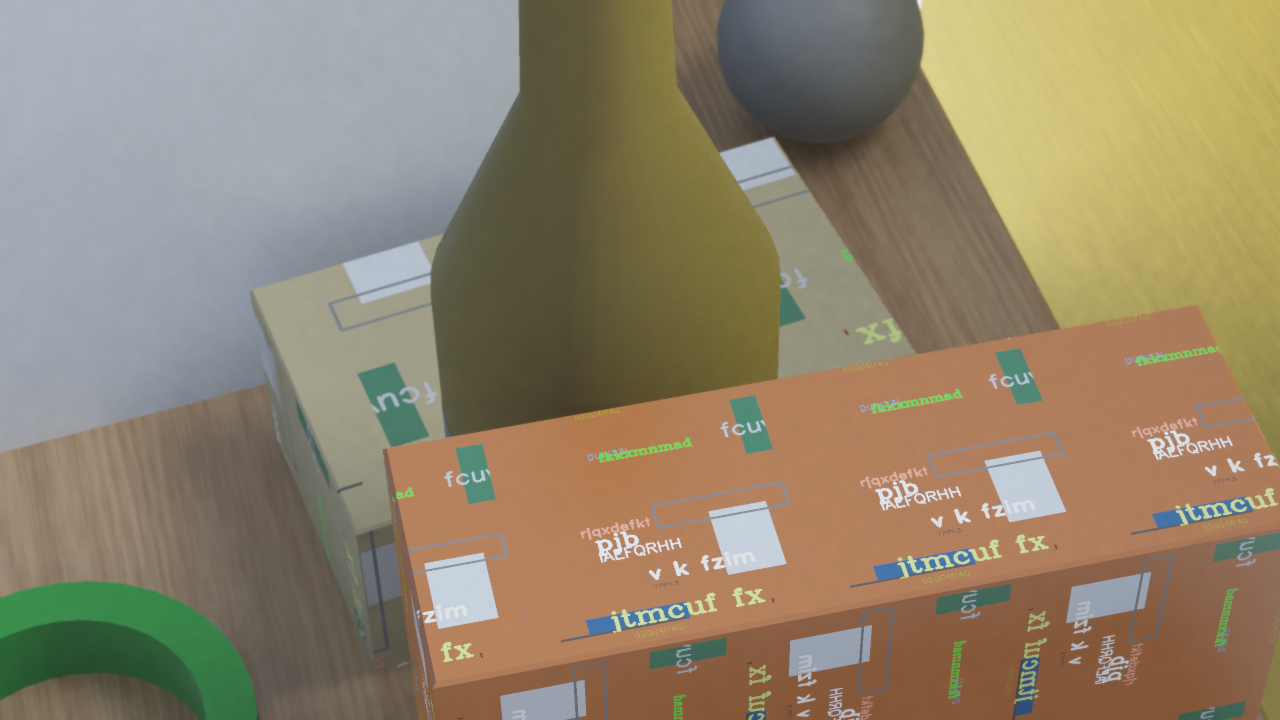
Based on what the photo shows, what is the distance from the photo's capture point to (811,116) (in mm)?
852

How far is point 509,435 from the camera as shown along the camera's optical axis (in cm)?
52.4

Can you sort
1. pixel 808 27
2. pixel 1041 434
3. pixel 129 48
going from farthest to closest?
1. pixel 808 27
2. pixel 129 48
3. pixel 1041 434

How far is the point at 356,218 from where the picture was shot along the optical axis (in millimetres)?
783

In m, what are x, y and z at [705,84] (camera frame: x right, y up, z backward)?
(0.022, 0.092, -0.908)

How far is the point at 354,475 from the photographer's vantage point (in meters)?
0.712

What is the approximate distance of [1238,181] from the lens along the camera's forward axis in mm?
1195

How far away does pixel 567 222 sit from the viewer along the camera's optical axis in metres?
0.545

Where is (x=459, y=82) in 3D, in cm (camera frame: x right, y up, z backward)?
(-5.1, 7.8, -76.0)

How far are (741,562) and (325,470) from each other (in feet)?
0.787

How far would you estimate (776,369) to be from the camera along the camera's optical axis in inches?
23.57

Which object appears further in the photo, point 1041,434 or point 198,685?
point 198,685

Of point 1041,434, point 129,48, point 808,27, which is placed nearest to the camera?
point 1041,434

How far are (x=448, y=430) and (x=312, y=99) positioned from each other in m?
0.173

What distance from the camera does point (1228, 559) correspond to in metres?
0.510

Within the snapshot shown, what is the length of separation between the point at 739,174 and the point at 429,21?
106 millimetres

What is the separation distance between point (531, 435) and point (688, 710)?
0.202 feet

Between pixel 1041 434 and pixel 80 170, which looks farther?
pixel 80 170

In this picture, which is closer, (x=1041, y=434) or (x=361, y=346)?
(x=1041, y=434)

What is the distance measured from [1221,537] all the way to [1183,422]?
1.12 inches

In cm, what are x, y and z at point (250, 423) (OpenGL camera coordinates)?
(-11.6, -1.9, -80.8)

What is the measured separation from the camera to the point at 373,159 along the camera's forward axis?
76.9cm

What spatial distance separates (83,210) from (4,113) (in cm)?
4.3
